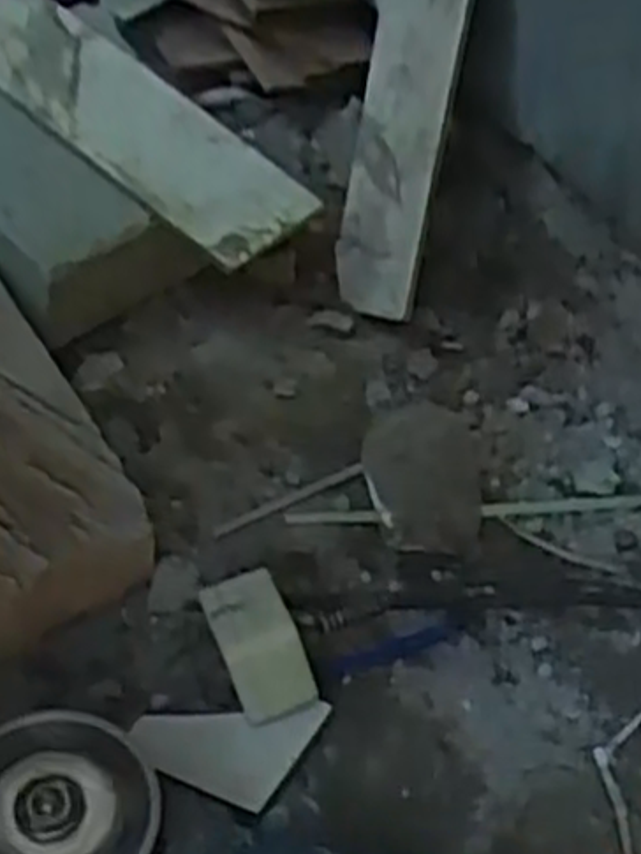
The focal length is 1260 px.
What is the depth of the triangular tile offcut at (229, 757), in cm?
66.6
